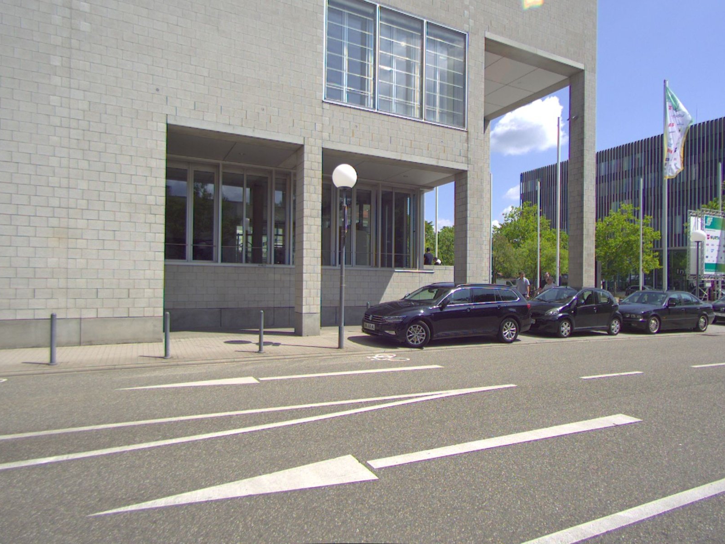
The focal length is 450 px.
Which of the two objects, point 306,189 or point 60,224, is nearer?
point 60,224

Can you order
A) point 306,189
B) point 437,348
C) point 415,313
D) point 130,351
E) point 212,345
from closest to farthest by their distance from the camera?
point 130,351, point 212,345, point 437,348, point 415,313, point 306,189

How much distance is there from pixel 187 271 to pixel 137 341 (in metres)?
3.85

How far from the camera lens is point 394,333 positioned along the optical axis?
10303 millimetres

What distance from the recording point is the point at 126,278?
31.6 feet

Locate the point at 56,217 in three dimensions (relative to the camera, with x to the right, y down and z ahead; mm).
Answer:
(-6261, -1071, 9051)

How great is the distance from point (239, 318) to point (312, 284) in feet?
10.2

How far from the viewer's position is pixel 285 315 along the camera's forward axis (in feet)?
45.9

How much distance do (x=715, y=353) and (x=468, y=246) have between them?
6548 mm

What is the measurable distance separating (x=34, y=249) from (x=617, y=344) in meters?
13.1

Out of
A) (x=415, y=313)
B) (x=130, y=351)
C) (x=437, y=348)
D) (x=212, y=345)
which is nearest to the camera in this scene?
(x=130, y=351)

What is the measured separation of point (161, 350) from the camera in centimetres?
834

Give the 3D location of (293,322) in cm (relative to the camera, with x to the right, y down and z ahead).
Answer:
(-184, 130, 1190)

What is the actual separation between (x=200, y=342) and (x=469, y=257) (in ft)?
27.8

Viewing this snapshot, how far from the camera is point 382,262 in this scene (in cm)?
1615

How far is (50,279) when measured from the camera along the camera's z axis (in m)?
9.01

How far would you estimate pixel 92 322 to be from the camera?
9.35m

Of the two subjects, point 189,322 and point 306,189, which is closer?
point 306,189

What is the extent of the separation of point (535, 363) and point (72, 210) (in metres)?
9.63

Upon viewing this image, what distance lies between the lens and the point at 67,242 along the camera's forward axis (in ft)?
30.0

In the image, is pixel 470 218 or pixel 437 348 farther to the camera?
pixel 470 218

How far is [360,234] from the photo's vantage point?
55.9 feet

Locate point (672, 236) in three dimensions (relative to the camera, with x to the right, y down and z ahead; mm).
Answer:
(54841, -6072, 79719)
